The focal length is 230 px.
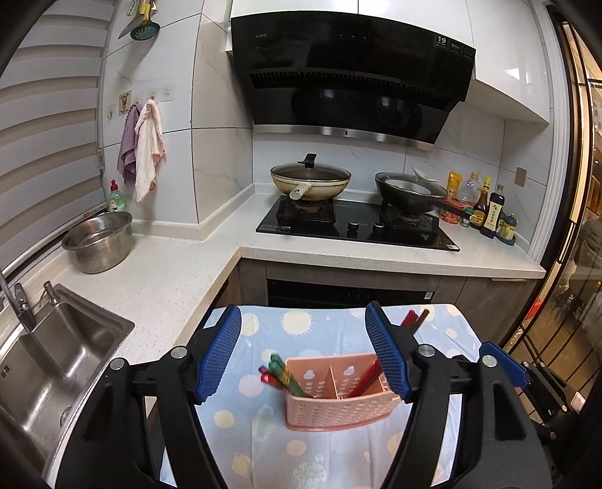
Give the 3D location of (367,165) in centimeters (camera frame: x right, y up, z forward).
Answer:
(33.4, 40.1, 109.9)

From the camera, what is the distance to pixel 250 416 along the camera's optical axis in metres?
0.299

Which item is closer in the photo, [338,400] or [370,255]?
[338,400]

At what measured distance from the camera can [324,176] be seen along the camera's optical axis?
32.57 inches

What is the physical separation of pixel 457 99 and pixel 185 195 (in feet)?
3.432

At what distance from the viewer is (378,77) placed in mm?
647

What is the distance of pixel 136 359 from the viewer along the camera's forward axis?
11.75 inches

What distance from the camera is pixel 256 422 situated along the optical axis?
0.950 feet

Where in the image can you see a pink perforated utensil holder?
(339, 399)

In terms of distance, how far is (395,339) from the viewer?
3.42 inches

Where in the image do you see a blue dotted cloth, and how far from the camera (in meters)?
(324, 327), 0.484 meters

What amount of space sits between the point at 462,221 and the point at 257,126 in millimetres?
1139

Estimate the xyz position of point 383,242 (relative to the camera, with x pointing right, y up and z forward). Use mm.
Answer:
(278, 5, 759)

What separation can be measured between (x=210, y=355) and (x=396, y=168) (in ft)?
3.981

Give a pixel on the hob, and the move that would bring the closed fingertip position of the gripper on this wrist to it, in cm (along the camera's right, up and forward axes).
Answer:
(358, 226), offset (19.7, 9.7, 66.4)

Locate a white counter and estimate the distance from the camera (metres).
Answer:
(158, 271), 0.542 metres

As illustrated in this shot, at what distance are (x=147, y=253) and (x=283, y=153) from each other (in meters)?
0.810

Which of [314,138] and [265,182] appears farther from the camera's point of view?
[265,182]

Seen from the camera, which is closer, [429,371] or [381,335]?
[429,371]

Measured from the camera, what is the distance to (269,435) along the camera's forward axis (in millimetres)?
272

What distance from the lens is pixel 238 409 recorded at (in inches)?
12.14

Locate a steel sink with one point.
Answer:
(57, 361)
